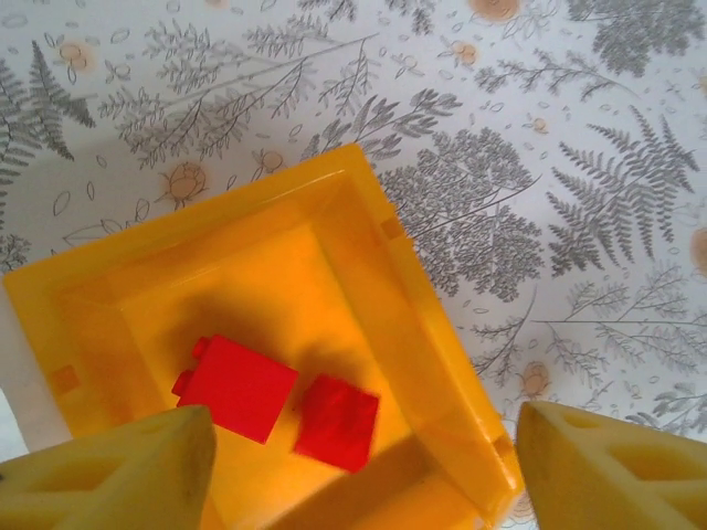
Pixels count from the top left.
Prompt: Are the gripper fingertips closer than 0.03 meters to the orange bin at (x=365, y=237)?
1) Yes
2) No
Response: 2)

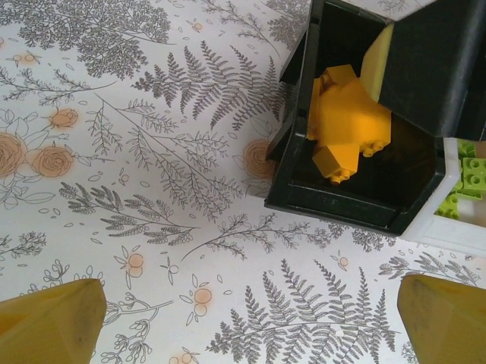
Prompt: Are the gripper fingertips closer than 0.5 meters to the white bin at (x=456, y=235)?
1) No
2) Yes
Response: 2)

